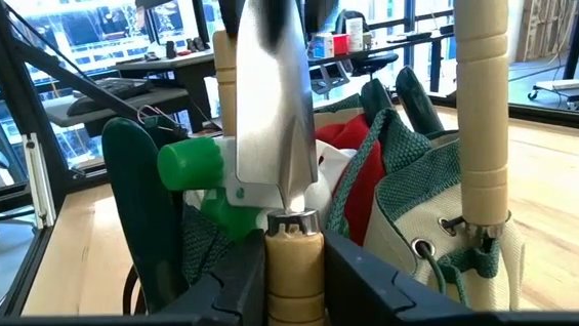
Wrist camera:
The green-and-white spray bottle at (200, 168) would vanish from the frame earliest under a pan in which direction, right or left?
right
Using top-left origin pixel coordinates, which of the trowel at (275, 113) or the green-and-white spray bottle at (200, 168) has the maximum vertical coordinate?
the green-and-white spray bottle
